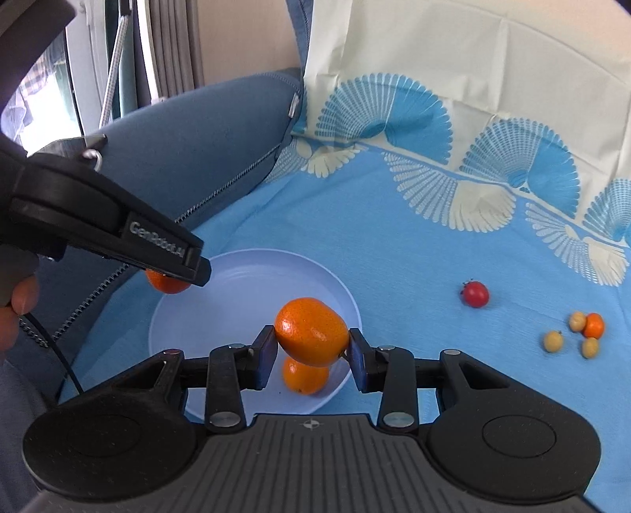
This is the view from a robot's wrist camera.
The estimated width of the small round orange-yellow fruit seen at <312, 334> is 33 millimeters.
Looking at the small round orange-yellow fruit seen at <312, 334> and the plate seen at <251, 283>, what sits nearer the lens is the small round orange-yellow fruit.
